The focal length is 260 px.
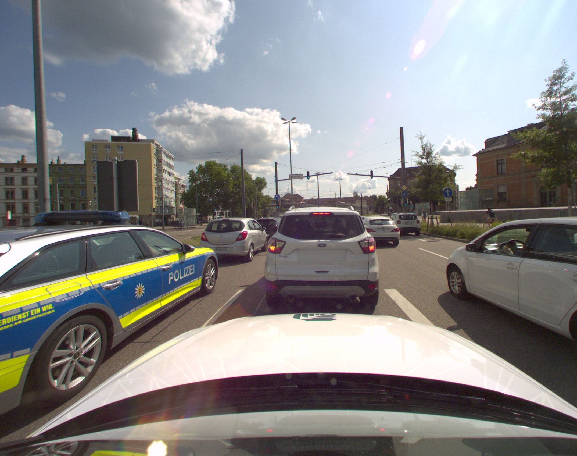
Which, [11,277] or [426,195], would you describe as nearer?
[11,277]

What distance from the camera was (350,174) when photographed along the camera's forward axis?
90.4 ft

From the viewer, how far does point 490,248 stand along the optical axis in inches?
151

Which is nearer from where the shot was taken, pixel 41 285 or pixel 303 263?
pixel 41 285

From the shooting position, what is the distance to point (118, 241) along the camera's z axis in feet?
12.0

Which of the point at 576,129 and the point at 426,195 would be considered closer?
the point at 576,129

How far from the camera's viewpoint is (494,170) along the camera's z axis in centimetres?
3955

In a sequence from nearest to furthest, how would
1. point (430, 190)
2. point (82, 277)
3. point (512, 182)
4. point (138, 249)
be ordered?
point (82, 277)
point (138, 249)
point (430, 190)
point (512, 182)

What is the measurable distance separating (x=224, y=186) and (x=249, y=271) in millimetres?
75379

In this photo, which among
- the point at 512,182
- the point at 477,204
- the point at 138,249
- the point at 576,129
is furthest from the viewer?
the point at 512,182

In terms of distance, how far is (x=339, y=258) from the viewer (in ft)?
11.9

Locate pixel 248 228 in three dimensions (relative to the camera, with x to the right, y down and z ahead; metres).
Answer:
(-1.31, 0.01, 9.04)

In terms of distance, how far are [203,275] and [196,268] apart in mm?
267

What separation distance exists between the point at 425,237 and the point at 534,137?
8639 millimetres

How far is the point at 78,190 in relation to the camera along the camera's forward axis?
7238 cm

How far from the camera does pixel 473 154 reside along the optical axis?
4243 centimetres

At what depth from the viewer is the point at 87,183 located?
2845 inches

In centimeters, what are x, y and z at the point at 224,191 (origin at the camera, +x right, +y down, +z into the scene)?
(-1936, -1134, 8160)

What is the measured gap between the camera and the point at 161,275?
3.76 m

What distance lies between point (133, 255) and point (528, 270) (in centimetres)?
498

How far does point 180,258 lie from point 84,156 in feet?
285

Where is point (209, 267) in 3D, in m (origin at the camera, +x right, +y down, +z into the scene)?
(-1.52, 0.76, 5.34)

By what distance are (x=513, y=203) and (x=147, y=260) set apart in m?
50.3
